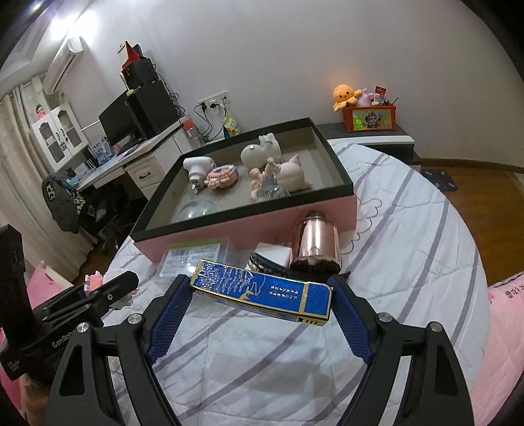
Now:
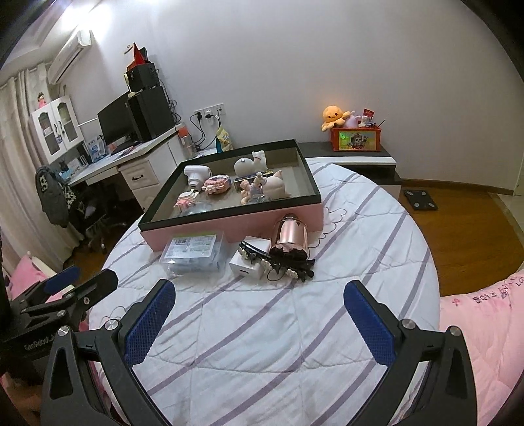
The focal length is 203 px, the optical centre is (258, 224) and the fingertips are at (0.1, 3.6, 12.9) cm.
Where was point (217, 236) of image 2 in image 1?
[222, 245]
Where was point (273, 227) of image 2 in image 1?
[294, 231]
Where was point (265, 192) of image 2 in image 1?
[279, 182]
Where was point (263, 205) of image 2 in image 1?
[277, 203]
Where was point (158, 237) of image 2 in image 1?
[153, 248]
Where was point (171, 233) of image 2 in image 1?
[168, 243]
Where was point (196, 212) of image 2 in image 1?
[195, 215]
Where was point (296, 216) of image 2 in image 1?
[322, 214]
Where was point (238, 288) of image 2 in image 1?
[251, 313]
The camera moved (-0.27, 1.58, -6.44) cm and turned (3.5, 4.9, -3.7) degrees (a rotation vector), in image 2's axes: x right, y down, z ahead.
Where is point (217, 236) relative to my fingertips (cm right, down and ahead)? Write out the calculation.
Same point in image 1: (222, 245)
Lens distortion: small
Without the rotation = (222, 245) rotated by (-3.5, -4.9, 3.7) degrees = (202, 255)
Disparity in y = 255 − 236 = 19 px
Pixels from centre = 255 − 224 = 31 px
Depth = (focal length × move down − pixels from centre × move ahead) / disparity = (203 × 1.58 − 31 × (-6.44)) / 19 = (320.74 − (-199.64)) / 19 = 520.38 / 19 = 27.4 cm
Right of the camera = (x − centre x) × depth / focal length = (217 − 258) × 27.4 / 203 = -5.5 cm
Down from the camera = (y − centre y) × depth / focal length = (236 − 224) × 27.4 / 203 = 1.6 cm
From the fingertips = (right, down, depth) − fingertips = (-5.5, 1.6, 27.4) − (0.1, 3.6, 12.9) = (-5.6, -2.0, 14.5) cm
Would closing now pinch that exact spot? no
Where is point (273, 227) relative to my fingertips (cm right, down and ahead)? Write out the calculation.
Same point in image 1: (294, 231)
Lens distortion: small
Without the rotation = (294, 231) rotated by (-3.5, -4.9, 3.7) degrees = (276, 245)
Disparity in y = 245 − 227 = 18 px
Pixels from centre = 245 − 224 = 21 px
Depth = (focal length × move down − pixels from centre × move ahead) / disparity = (203 × 1.58 − 21 × (-6.44)) / 18 = (320.74 − (-135.24)) / 18 = 455.98 / 18 = 25.3 cm
Right of the camera = (x − centre x) × depth / focal length = (273 − 258) × 25.3 / 203 = 1.9 cm
Down from the camera = (y − centre y) × depth / focal length = (227 − 224) × 25.3 / 203 = 0.4 cm
From the fingertips = (right, down, depth) − fingertips = (1.9, 0.4, 25.3) − (0.1, 3.6, 12.9) = (1.8, -3.2, 12.4) cm
Would closing now pinch that exact spot? no
